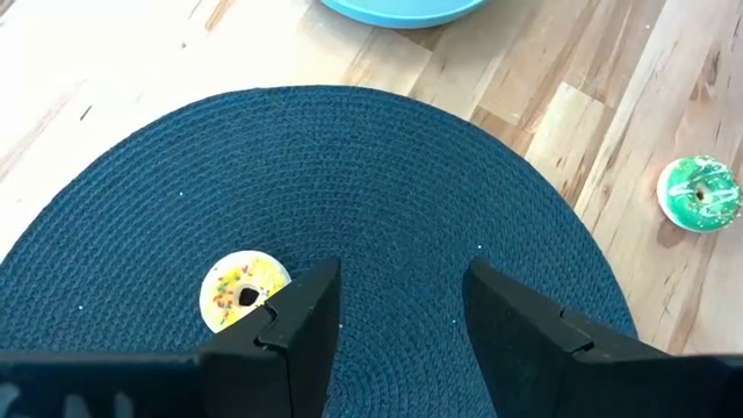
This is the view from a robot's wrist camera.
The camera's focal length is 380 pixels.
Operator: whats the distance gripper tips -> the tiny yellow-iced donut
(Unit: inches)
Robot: ~5.0 inches.
